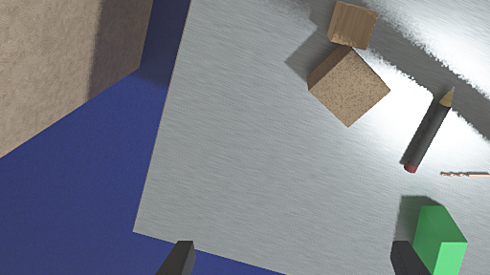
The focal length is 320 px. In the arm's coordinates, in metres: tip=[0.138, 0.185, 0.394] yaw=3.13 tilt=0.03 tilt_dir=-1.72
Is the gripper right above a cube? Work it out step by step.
Cube: at (351, 25)
Where the gripper would land: (290, 41)
Offset right in the image ≈ 0.071 m
Offset up in the image ≈ 0.028 m
Image right, in the arm's axes = (cos(yaw), sin(yaw)) = (cos(3.13), sin(3.13)) = (-1.000, 0.012)
Image up, in the arm's axes = (-sin(yaw), cos(yaw)) = (-0.012, -1.000)
Move = offset right * image right + offset up * image up = 0.071 * (-1.000, 0.012) + 0.028 * (-0.012, -1.000) = (-0.071, -0.027) m
Goal = tip + move = (0.138, 0.185) + (-0.071, -0.027) = (0.067, 0.158) m
Length of the move = sqrt((-0.071)^2 + (-0.027)^2) = 0.076 m
Lined up (within 0.02 m)? 0.076 >= 0.02, so no
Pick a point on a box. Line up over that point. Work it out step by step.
Box: at (346, 85)
Where the gripper would land: (290, 41)
Offset right in the image ≈ 0.069 m
Offset up in the image ≈ -0.043 m
Image right, in the arm's axes = (cos(yaw), sin(yaw)) = (cos(3.13), sin(3.13)) = (-1.000, 0.012)
Image up, in the arm's axes = (-sin(yaw), cos(yaw)) = (-0.012, -1.000)
Move = offset right * image right + offset up * image up = 0.069 * (-1.000, 0.012) + (-0.043) * (-0.012, -1.000) = (-0.068, 0.044) m
Goal = tip + move = (0.138, 0.185) + (-0.068, 0.044) = (0.070, 0.229) m
Length of the move = sqrt((-0.068)^2 + 0.044^2) = 0.081 m
Lined up already (within 0.02 m)? 0.081 >= 0.02, so no
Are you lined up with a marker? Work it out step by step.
Marker: at (429, 132)
Where the gripper would land: (290, 41)
Offset right in the image ≈ 0.199 m
Offset up in the image ≈ -0.128 m
Image right, in the arm's axes = (cos(yaw), sin(yaw)) = (cos(3.13), sin(3.13)) = (-1.000, 0.012)
Image up, in the arm's axes = (-sin(yaw), cos(yaw)) = (-0.012, -1.000)
Move = offset right * image right + offset up * image up = 0.199 * (-1.000, 0.012) + (-0.128) * (-0.012, -1.000) = (-0.197, 0.130) m
Goal = tip + move = (0.138, 0.185) + (-0.197, 0.130) = (-0.059, 0.315) m
Length of the move = sqrt((-0.197)^2 + 0.130^2) = 0.236 m
Lined up (within 0.02 m)? 0.236 >= 0.02, so no
